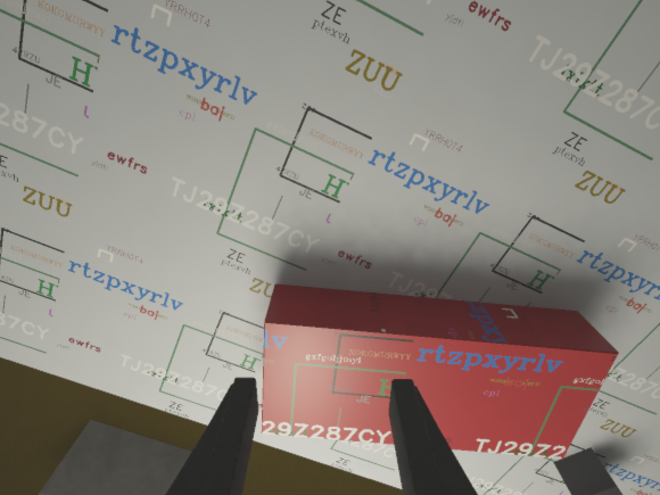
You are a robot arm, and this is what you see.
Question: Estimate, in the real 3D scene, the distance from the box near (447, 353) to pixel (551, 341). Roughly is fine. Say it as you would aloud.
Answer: Eight centimetres

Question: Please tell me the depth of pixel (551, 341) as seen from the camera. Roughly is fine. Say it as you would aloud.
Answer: Twenty-eight centimetres

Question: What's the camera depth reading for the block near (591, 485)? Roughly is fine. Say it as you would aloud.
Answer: Thirty-seven centimetres

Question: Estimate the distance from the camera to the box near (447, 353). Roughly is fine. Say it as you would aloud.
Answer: Twenty-eight centimetres

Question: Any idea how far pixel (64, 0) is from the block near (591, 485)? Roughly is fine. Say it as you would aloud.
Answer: Fifty-seven centimetres

